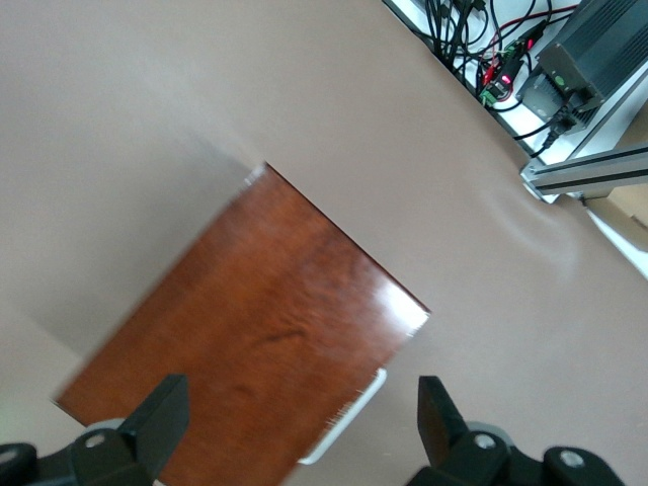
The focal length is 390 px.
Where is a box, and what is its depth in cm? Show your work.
Location: (253, 324)
Edge pixels: (160, 283), (328, 430)
Apparent size = √((328 - 160)² + (430 - 283)²) = 223 px
True size ≈ 25.3 cm
Depth = focal length · true size / apparent size = 390 · 25.3 / 223 = 44.2 cm
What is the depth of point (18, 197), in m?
0.594
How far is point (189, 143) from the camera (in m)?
0.621
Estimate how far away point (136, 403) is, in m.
0.424
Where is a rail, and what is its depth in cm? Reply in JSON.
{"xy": [597, 173], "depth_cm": 49.6}
